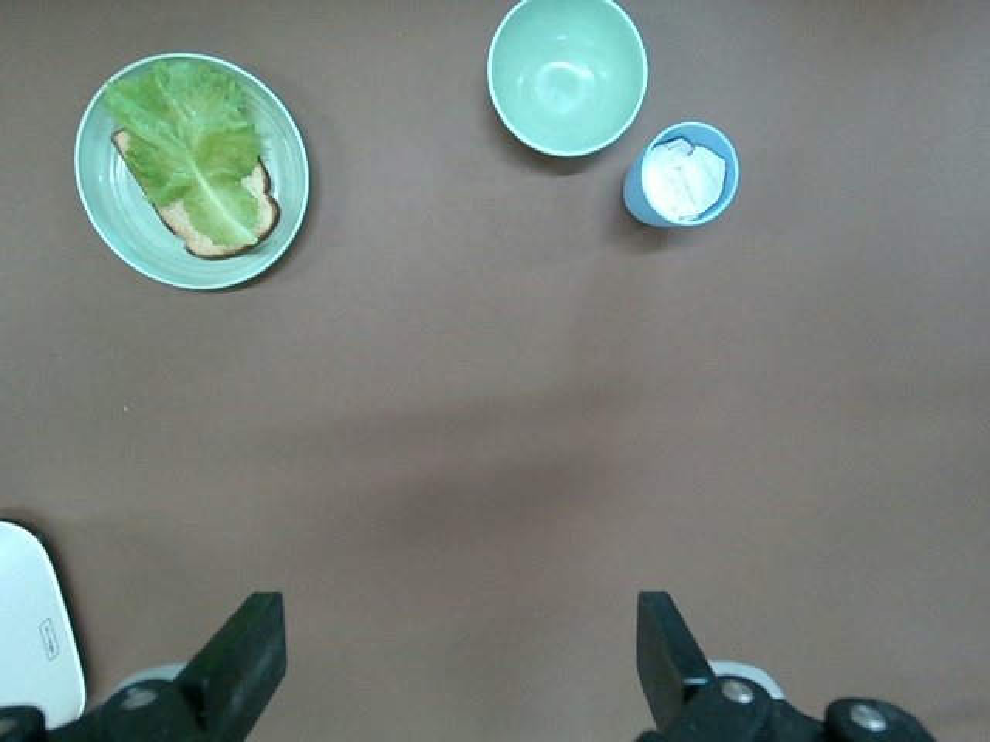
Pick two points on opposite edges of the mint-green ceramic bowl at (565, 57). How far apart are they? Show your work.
Real size ≈ 13.4 cm
Edges: (488, 78), (647, 78)
Size in the image = 647 - 488 = 159 px
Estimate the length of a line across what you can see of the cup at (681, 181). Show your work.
Real size ≈ 8.1 cm
Edges: (681, 122), (681, 226)
Size in the image = 226 - 122 = 104 px
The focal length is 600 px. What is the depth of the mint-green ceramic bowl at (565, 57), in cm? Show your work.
Distance = focal length * real size / size in the image = 600 * 13.4 / 159 = 50.6 cm
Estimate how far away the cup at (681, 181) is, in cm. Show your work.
Distance = focal length * real size / size in the image = 600 * 8.1 / 104 = 46.7 cm
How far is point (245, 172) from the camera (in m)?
0.527
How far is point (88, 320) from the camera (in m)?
0.558
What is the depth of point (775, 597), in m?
0.642
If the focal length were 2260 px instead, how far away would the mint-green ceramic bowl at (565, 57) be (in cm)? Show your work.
Distance = focal length * real size / size in the image = 2260 * 13.4 / 159 = 190.5 cm
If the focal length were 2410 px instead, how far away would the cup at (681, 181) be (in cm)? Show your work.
Distance = focal length * real size / size in the image = 2410 * 8.1 / 104 = 187.7 cm
